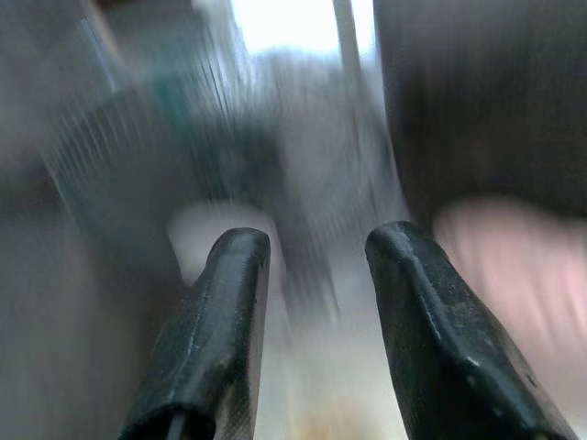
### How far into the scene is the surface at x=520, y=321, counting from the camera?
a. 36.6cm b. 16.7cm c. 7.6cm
a.

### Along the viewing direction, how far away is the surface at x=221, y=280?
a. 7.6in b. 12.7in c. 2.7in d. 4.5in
c.

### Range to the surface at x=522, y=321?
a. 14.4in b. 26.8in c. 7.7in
a.

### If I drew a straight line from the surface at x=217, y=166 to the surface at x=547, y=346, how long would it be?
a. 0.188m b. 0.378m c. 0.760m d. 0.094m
b.

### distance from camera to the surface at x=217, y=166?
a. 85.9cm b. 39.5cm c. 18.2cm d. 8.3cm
b.

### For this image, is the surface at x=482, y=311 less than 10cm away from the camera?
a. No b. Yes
b.

